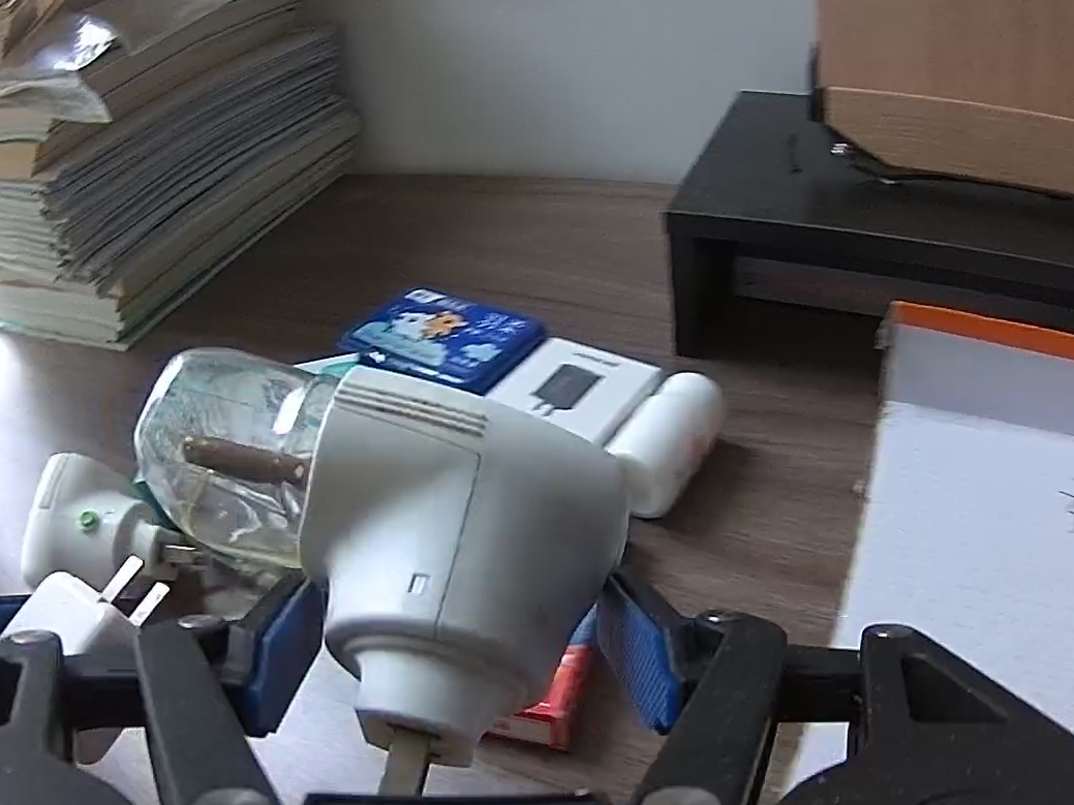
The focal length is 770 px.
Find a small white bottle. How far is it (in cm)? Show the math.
Position in the image: (666, 438)
Opposite edges: (630, 417), (699, 465)
Size in pixels = √((699 − 630)² + (465 − 417)²) = 84 px
Actual size ≈ 3.1 cm
Depth = focal length × actual size ÷ size in pixels = 770 × 3.1 ÷ 84 = 28.4 cm
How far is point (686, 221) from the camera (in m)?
0.314
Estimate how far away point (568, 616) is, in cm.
12.0
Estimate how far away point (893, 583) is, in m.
0.229
